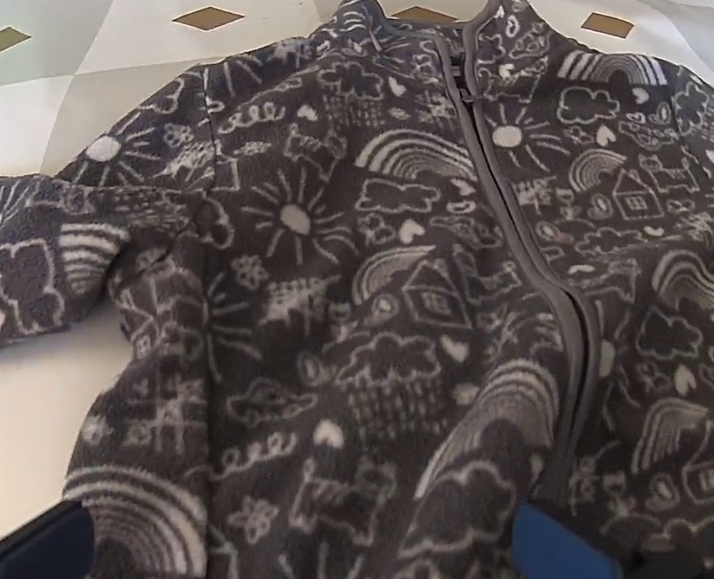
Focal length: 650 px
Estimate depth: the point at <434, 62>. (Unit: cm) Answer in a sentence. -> Looking through the camera, the point at <434, 62> is about 37.6 cm away.
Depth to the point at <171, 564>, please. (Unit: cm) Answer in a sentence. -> In camera coordinates, the point at <171, 564> has a depth of 18.5 cm.
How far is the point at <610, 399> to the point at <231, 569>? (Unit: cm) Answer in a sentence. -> The straight-line distance between the point at <610, 399> and the point at <231, 569> is 14.7 cm.
